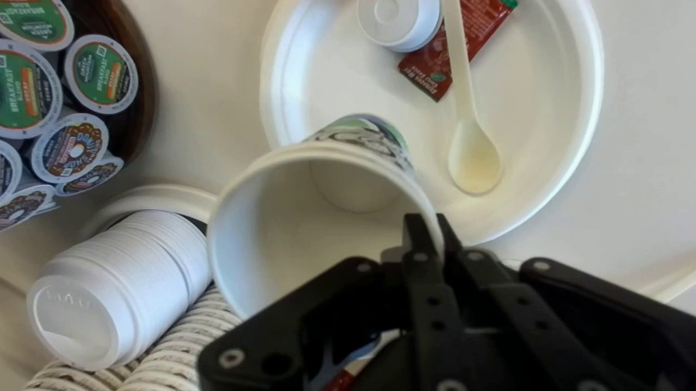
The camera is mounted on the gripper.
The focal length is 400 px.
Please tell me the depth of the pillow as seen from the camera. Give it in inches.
I don't see a pillow.
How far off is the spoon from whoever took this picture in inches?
It's about 11.2 in away.
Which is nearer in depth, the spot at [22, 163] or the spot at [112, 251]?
The spot at [22, 163] sits closer.
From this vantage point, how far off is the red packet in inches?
10.7 in.
